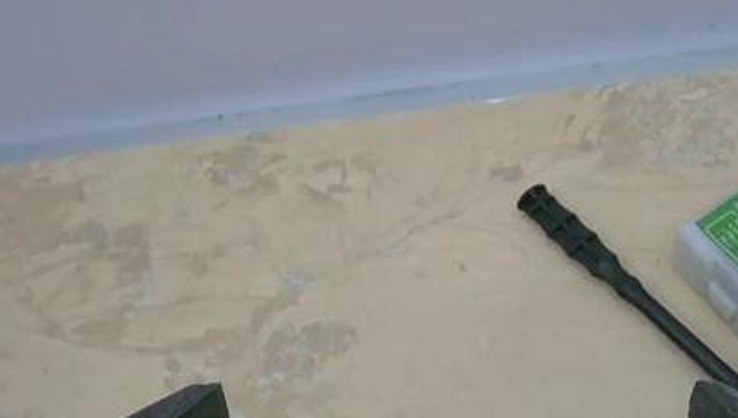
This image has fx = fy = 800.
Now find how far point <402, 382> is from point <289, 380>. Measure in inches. Roughly 2.8 inches.
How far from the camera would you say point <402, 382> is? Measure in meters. Roughly 0.466 meters.
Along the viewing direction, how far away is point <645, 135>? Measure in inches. Roughly 20.5 inches.
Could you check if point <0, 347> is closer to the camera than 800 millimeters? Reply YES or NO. YES.
